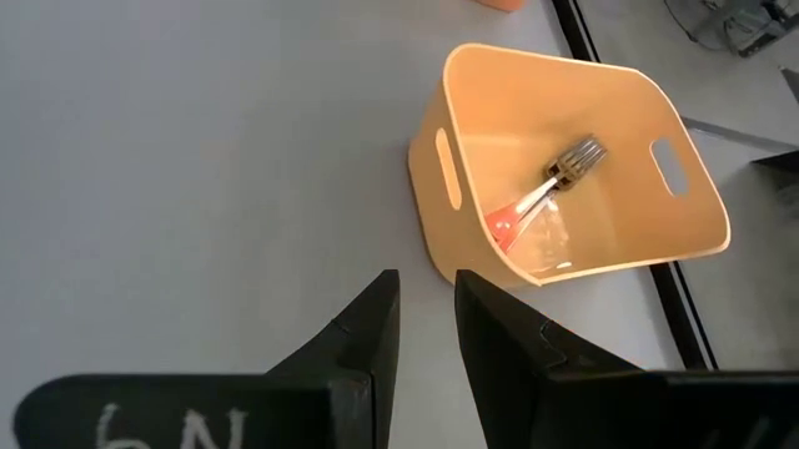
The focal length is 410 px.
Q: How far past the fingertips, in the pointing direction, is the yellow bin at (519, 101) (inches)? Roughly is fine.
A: 8 in.
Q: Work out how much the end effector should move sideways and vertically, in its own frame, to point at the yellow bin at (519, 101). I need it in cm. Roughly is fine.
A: Right: 8 cm, up: 3 cm.
